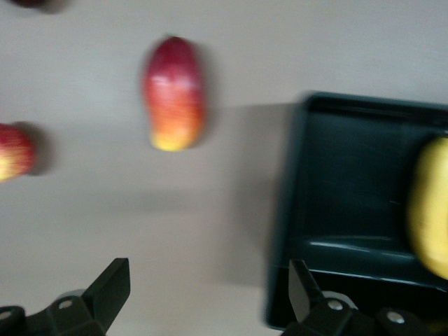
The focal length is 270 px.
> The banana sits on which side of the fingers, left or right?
Right.
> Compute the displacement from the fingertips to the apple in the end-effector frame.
23.5 centimeters to the left / 7.2 centimeters up / 15.3 centimeters forward.
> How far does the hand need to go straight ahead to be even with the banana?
14.2 centimeters.
